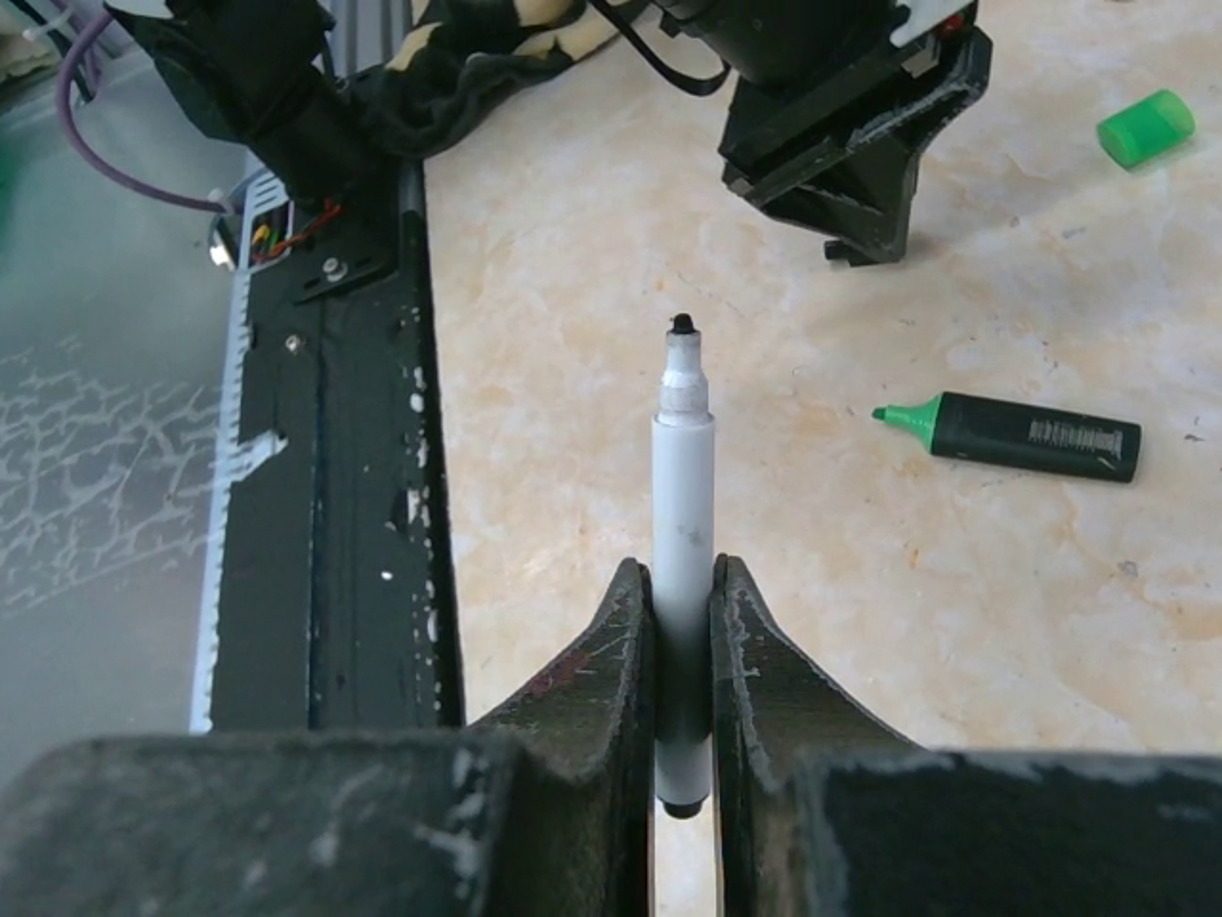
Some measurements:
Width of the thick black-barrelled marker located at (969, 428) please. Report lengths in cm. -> Something like 2.4 cm.
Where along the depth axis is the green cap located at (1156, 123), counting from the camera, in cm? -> Looks like 35.7 cm.
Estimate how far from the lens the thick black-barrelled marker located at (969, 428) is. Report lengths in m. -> Somewhere near 0.317 m.
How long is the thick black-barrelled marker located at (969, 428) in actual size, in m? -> I'd guess 0.098 m.
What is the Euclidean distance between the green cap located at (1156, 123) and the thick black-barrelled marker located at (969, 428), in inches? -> ~6.7 in
